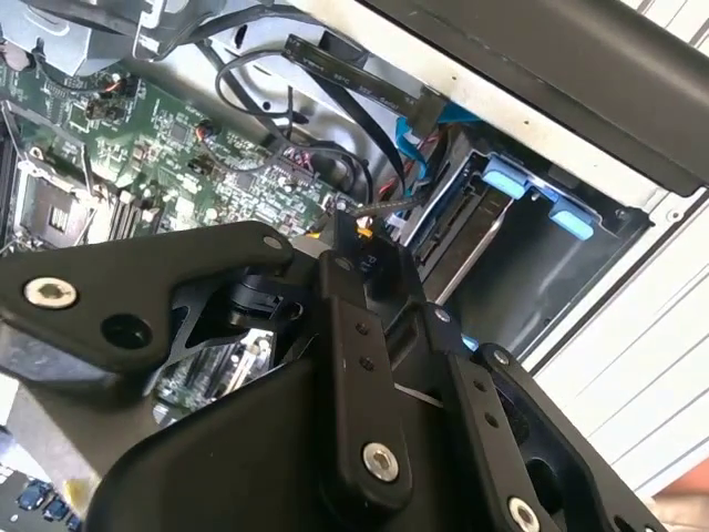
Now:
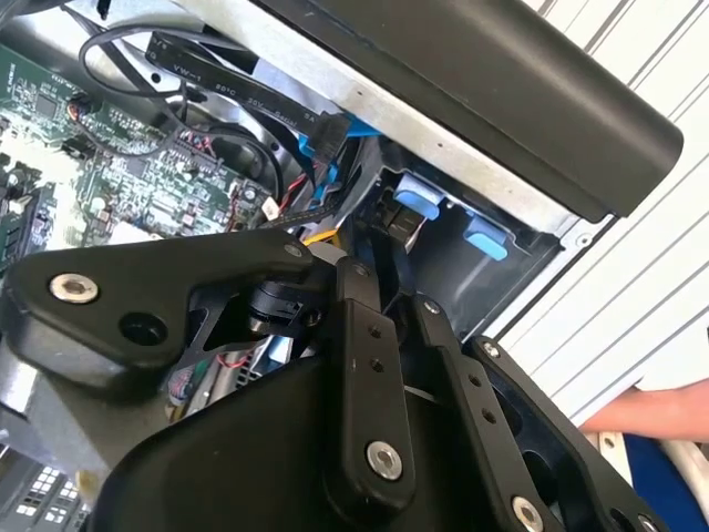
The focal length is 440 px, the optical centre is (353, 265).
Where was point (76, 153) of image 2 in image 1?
[198, 169]
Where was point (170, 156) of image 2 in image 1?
[273, 172]
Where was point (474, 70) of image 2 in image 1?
[558, 52]
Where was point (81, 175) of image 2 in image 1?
[199, 190]
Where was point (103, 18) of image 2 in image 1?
[238, 47]
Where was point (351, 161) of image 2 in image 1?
[441, 157]
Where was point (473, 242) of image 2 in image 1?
[559, 220]
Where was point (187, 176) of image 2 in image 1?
[287, 189]
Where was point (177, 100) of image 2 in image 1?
[284, 123]
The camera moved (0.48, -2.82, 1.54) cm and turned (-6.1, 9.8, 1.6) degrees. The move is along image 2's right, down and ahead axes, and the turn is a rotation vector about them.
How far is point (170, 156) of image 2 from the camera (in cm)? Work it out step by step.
In image 1: (273, 172)
Lens distortion: small
Corrected for the turn = (273, 172) rotated by (6.1, -9.8, -1.6) degrees = (185, 119)
Disparity in y = 119 - 156 = -37 px
Pixels from centre = 119 - 265 = -146 px
Depth = (focal length × move down - pixels from centre × move ahead) / disparity = (440 × (-2.82) - (-146) × 1.54) / (-37) = (-1240.8 - (-224.84)) / (-37) = -1015.96 / (-37) = 27.5 cm
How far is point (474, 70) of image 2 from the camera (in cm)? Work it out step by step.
In image 1: (558, 52)
Lens distortion: small
Corrected for the turn = (558, 52) rotated by (6.1, -9.8, -1.6) degrees = (475, 2)
Disparity in y = 2 - 70 = -68 px
Pixels from centre = 2 - 265 = -263 px
Depth = (focal length × move down - pixels from centre × move ahead) / disparity = (440 × (-2.82) - (-263) × 1.54) / (-68) = (-1240.8 - (-405.02)) / (-68) = -835.78 / (-68) = 12.3 cm
